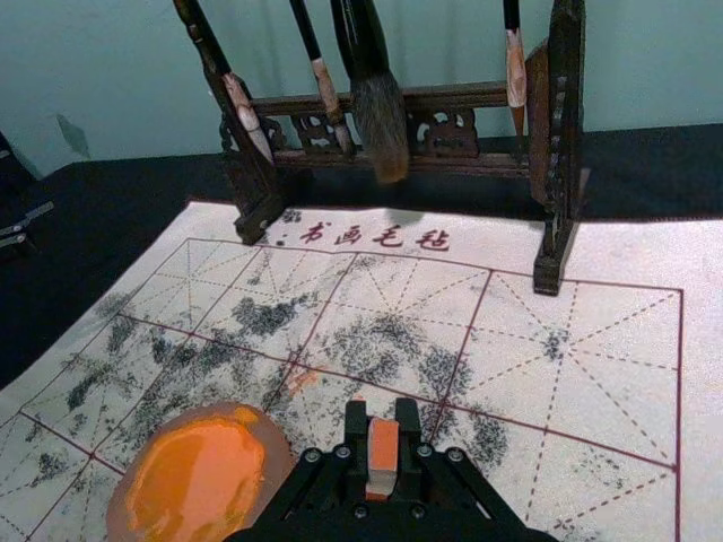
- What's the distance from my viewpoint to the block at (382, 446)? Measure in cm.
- 14.7 centimeters.
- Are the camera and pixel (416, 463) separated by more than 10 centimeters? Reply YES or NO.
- YES.
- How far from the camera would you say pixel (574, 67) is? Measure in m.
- 0.209 meters.
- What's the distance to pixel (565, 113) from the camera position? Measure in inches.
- 8.7 inches.
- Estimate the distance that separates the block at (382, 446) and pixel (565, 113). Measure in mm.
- 182 millimeters.
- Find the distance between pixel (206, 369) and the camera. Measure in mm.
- 304 millimeters.
